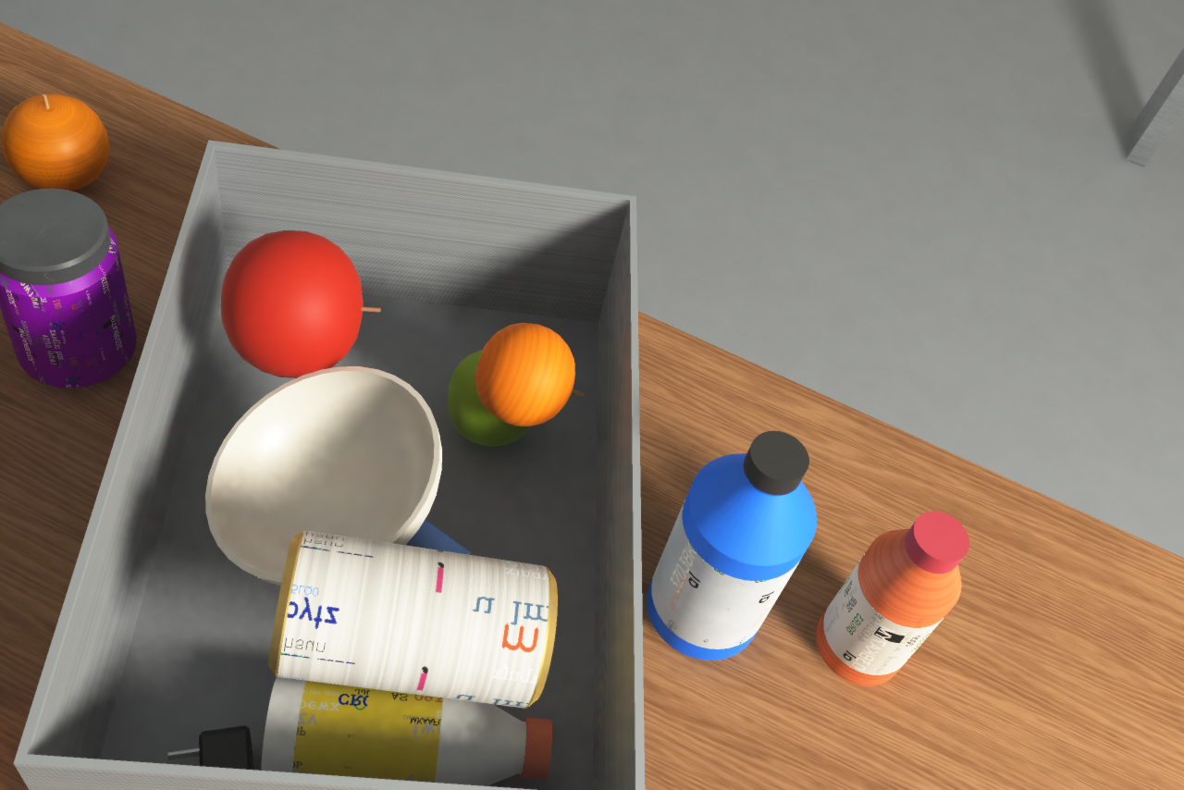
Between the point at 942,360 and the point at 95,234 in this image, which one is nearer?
the point at 95,234

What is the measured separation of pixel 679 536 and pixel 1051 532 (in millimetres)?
299

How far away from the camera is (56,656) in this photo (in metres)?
0.52

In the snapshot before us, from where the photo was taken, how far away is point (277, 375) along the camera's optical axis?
2.138ft

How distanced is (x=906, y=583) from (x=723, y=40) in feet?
6.83

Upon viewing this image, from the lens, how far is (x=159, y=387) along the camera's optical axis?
64.5 cm

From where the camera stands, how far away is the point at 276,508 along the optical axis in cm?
64.9

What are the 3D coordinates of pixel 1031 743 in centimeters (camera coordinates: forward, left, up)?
(69.9, -25.6, -20.3)

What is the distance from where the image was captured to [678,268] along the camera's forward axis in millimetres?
2099

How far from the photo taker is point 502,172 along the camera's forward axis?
2.17 meters

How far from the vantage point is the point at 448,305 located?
0.82m

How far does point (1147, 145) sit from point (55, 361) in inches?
91.70

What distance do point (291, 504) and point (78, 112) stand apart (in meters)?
0.34

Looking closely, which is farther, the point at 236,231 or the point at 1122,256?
the point at 1122,256

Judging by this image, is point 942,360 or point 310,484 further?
point 942,360

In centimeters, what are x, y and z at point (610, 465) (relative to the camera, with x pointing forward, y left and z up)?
(70.1, -1.1, -4.1)

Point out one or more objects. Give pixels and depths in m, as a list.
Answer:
- bottle (733, 548): 0.608 m

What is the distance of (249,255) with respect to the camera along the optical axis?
63.2cm
